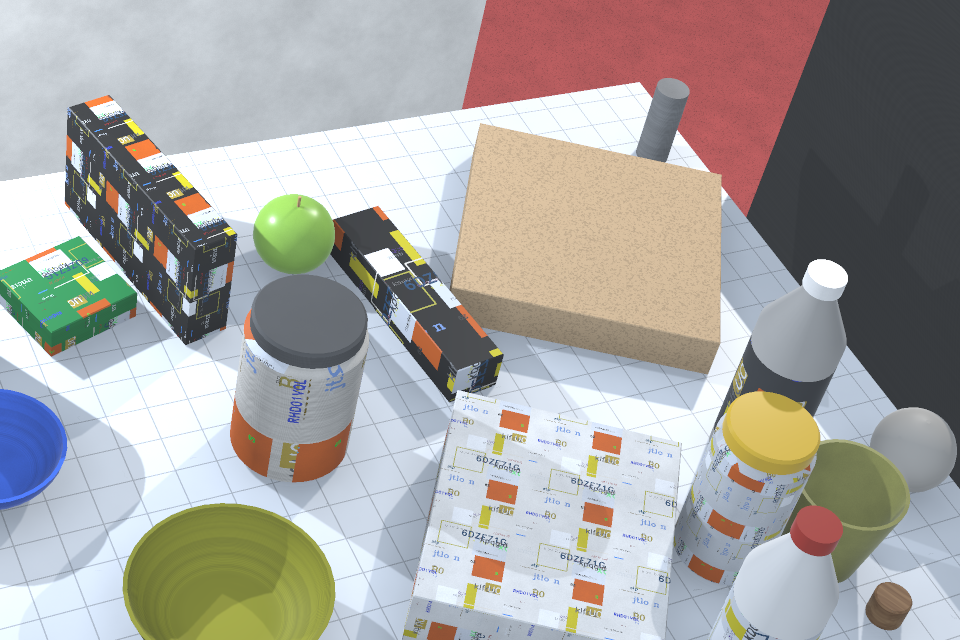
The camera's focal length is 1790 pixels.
Which of these two is further from the camera: the box @ (591, 249), the jar @ (746, 484)? Reply in plain English. -> I'd go with the box.
For a two-finger grasp, how wide is the ball? Reply in plain English. -> 0.06 m, roughly.
Measure the width of the box @ (591, 249) from the image. Reply in plain English. -> Something like 0.22 m.
